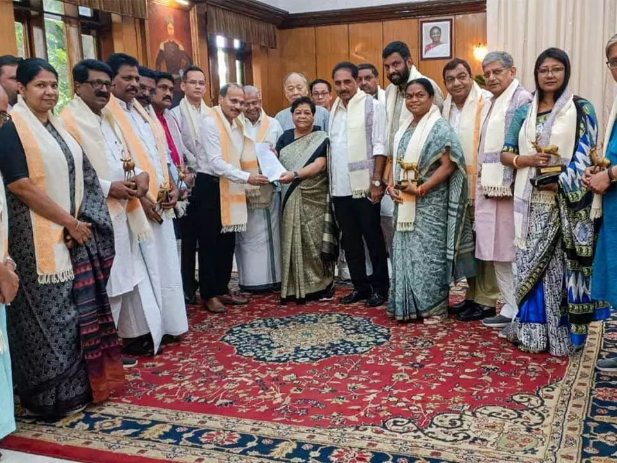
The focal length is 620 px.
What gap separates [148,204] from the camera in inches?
148

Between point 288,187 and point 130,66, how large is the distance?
1708mm

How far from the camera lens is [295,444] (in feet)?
8.53

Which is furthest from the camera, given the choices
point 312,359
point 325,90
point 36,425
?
point 325,90

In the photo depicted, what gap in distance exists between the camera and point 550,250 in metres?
3.43

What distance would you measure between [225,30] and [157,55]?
1600 millimetres

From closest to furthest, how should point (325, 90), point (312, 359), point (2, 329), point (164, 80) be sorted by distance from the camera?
point (2, 329)
point (312, 359)
point (164, 80)
point (325, 90)

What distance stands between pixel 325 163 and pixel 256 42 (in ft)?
20.2

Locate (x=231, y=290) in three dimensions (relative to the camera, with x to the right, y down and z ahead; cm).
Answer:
(-67, 52, 548)

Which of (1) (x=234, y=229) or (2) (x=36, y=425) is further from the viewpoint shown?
(1) (x=234, y=229)

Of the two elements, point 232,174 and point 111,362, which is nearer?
point 111,362

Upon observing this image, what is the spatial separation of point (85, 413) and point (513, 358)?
230cm

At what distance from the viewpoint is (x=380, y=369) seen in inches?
134

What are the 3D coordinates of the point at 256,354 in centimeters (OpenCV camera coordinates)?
(-32, 75, 378)

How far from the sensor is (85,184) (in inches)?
125

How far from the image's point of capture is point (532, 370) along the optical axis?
3287 mm

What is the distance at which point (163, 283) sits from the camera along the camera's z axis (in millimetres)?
4005

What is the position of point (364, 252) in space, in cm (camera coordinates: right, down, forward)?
(45, 17, 498)

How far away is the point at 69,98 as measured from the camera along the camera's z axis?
711cm

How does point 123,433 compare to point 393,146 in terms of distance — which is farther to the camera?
point 393,146

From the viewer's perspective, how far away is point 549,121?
3.38m

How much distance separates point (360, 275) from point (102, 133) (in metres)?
2.35

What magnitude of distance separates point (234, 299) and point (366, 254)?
1.26m
